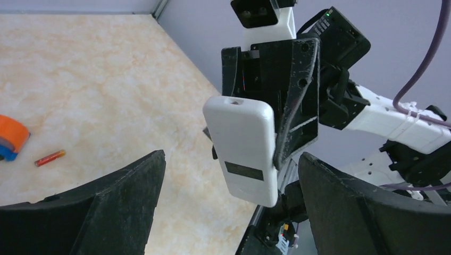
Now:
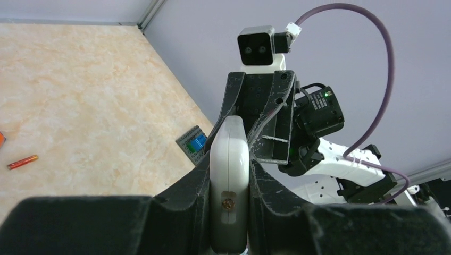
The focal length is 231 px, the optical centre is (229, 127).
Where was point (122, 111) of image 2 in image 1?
[145, 102]
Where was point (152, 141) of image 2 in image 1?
[180, 132]
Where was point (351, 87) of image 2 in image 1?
[392, 57]
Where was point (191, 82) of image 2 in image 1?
[211, 69]
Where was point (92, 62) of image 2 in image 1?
[110, 52]
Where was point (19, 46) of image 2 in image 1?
[35, 37]
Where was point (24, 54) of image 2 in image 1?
[41, 45]
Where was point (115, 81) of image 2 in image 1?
[135, 71]
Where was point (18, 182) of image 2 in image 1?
[48, 179]
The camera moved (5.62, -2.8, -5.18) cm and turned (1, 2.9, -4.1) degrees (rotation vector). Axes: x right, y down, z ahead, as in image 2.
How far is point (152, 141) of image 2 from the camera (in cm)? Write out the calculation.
Match in image 1: (180, 132)
Lens distortion: small
Corrected for the turn = (180, 132) rotated by (-1, -2.9, 4.1) degrees = (167, 132)
Parallax in x = 167 − 152 = 15 px
Pixels from centre = 167 − 229 = -62 px
Depth = (focal length × move right − pixels from centre × move ahead) / parallax = (231 × 5.62 − (-62) × (-5.18)) / 15 = (1298.22 − 321.16) / 15 = 977.06 / 15 = 65.1 cm
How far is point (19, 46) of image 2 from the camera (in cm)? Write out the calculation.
Match in image 1: (35, 37)
Lens distortion: small
Corrected for the turn = (35, 37) rotated by (-1, -2.9, 4.1) degrees = (23, 23)
Parallax in y = 23 − 46 = -23 px
Pixels from centre = 23 − 127 = -104 px
Depth = (focal length × move down − pixels from centre × move ahead) / parallax = (231 × (-2.8) − (-104) × (-5.18)) / (-23) = (-646.8 − 538.72) / (-23) = -1185.52 / (-23) = 51.5 cm
